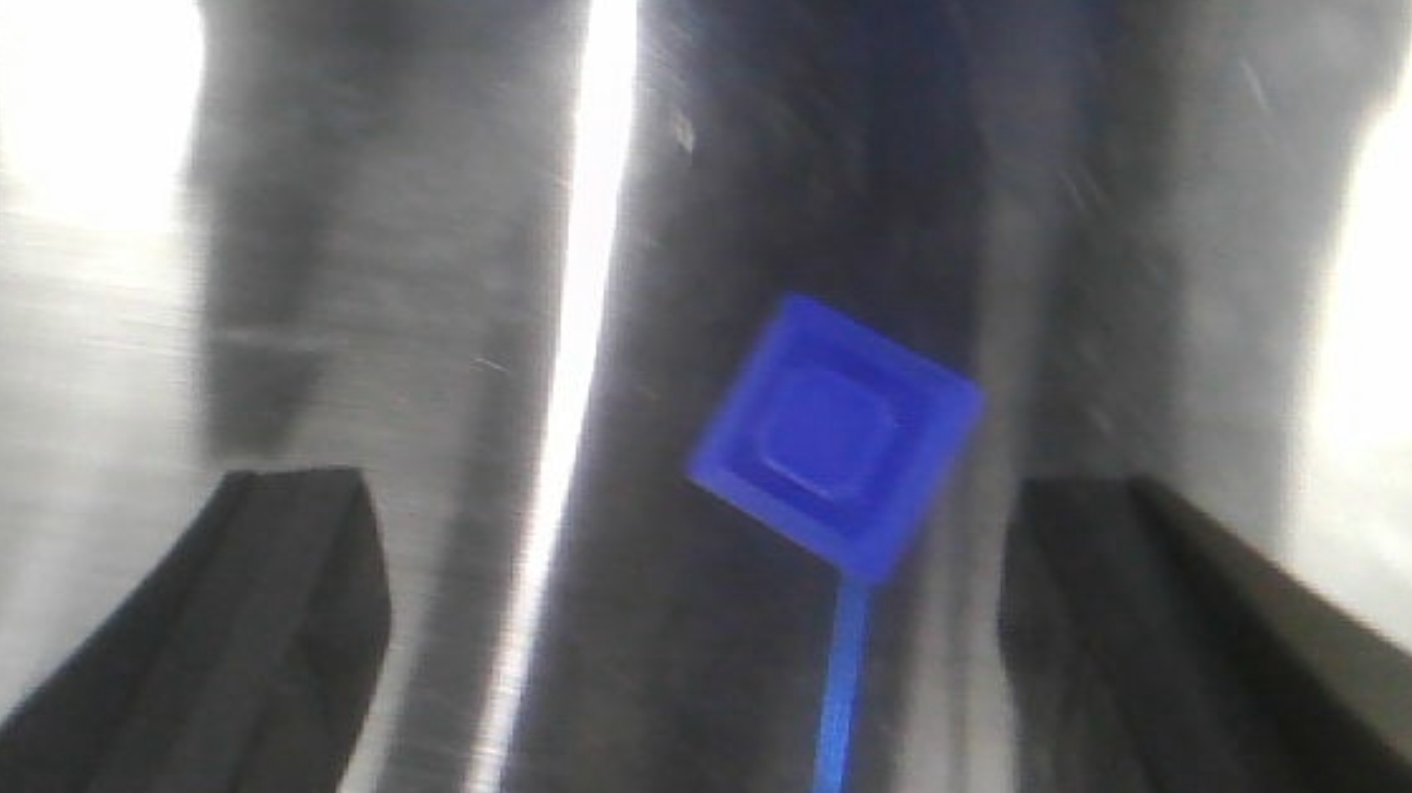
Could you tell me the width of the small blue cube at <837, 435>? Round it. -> around 0.04 m
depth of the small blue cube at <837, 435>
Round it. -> around 0.25 m
